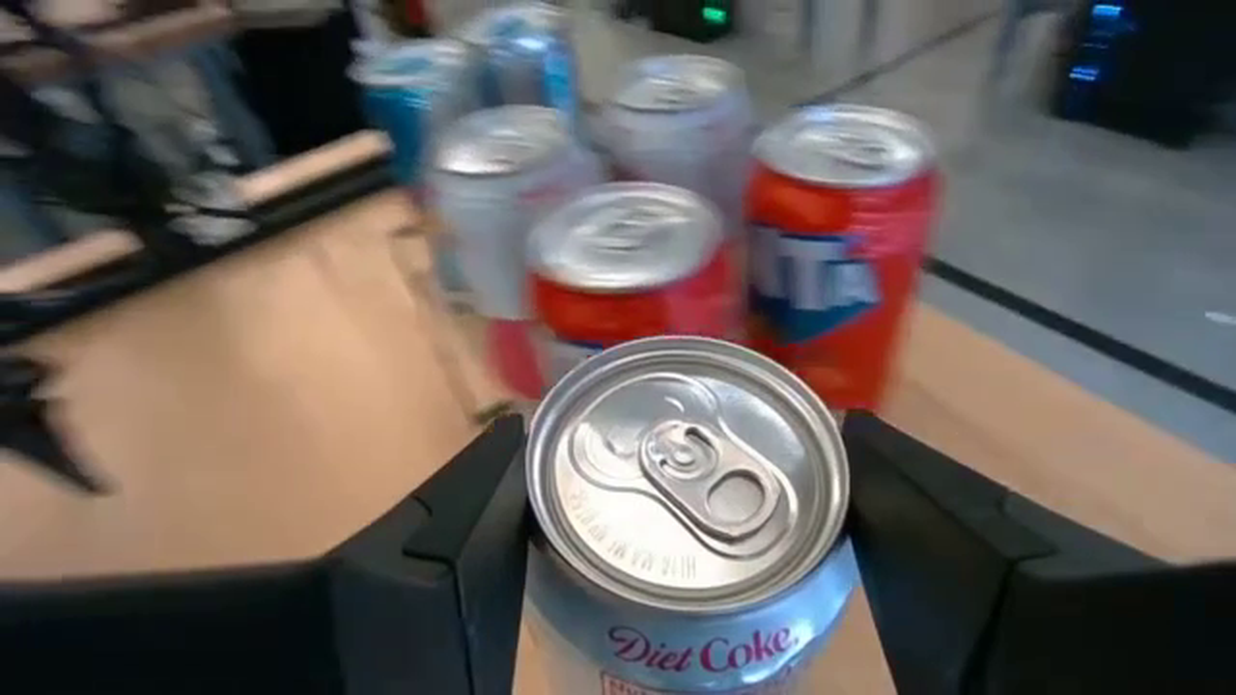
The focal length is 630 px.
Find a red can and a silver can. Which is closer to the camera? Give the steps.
Red can: at (638, 278), depth ≈ 18.6 cm
Silver can: at (512, 165), depth ≈ 23.3 cm
Comparison: 18.6 < 23.3
Closer to the camera: red can
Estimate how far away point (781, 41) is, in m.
3.256
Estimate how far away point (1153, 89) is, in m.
2.017
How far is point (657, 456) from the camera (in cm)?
9.7
